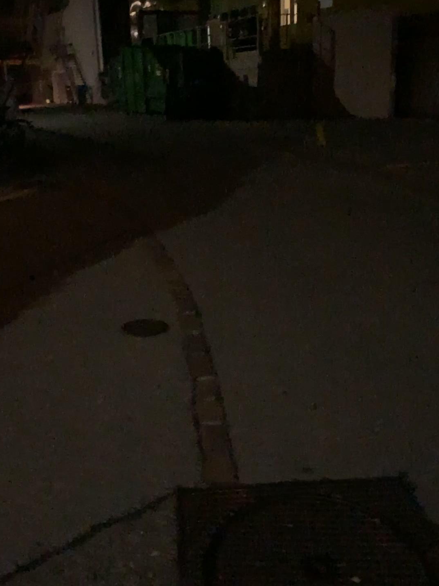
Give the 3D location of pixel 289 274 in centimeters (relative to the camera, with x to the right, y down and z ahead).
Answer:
(50, -14, 470)

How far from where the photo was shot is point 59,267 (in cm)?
487

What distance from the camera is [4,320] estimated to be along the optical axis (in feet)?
12.7

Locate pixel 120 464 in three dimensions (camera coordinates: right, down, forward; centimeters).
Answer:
(-37, 64, 251)

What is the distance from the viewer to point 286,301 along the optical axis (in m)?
4.17

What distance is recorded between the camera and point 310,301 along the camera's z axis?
4.16 metres

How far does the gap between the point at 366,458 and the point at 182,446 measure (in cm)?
72

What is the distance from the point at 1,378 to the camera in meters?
3.16

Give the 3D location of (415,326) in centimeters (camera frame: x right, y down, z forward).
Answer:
(111, 19, 376)

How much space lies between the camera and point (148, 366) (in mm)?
3332

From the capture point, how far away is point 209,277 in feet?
15.3

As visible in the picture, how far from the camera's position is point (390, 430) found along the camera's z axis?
274 cm

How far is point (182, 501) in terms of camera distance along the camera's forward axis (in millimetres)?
2310

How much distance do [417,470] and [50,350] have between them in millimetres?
1939

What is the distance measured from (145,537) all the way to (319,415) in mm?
1019

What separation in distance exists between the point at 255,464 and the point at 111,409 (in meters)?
0.73
